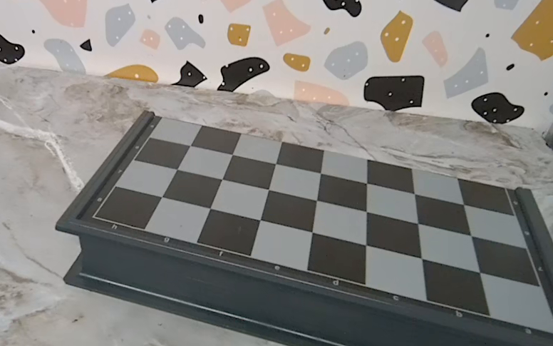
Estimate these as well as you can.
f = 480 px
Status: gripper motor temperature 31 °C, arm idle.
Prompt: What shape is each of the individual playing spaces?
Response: Square

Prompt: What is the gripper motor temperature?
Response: The gripper motor temperature is 31 °C.

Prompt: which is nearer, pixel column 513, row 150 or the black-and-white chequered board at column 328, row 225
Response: black-and-white chequered board at column 328, row 225

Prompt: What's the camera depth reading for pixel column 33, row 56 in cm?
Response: 47.5

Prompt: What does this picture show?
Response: A dark grey folded chess set box with a chequered top rests on a marble-patterned surface in front of a white backdrop with colourful terrazzo-style shapes.

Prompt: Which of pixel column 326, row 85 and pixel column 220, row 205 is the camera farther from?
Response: pixel column 326, row 85

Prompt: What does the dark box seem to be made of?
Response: Probably plastic

